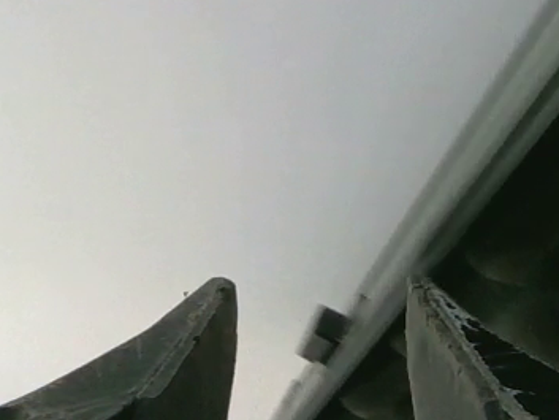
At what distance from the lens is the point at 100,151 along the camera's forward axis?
233 mm

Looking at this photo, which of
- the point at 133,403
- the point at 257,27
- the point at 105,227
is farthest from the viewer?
the point at 105,227

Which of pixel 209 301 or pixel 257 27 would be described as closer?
pixel 209 301

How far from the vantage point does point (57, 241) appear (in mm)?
278

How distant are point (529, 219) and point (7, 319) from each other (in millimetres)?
263

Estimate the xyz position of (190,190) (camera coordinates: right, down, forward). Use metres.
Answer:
(-0.031, -0.007, 0.243)

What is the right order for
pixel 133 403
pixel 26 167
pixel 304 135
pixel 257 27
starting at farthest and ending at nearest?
pixel 26 167 > pixel 304 135 > pixel 257 27 > pixel 133 403

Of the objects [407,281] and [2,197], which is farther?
[2,197]

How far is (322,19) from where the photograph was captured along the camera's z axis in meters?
0.179

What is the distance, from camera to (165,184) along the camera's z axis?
0.243 metres

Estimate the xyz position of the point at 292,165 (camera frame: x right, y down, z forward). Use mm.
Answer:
(5, -15, 227)

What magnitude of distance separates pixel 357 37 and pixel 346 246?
93 mm

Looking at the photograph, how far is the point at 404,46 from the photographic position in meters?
0.183

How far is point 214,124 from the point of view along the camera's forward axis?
0.217 meters

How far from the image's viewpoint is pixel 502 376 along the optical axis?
0.089 metres

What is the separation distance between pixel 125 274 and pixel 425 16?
0.172 m

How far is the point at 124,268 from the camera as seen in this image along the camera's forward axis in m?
0.288

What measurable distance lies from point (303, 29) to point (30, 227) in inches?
5.76

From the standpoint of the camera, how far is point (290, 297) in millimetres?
286

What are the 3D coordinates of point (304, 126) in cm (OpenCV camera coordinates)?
(0.8, -2.6, 21.3)

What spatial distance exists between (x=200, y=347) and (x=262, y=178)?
0.136 metres

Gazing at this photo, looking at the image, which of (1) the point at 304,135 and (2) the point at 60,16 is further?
(1) the point at 304,135

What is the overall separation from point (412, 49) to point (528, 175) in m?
0.062
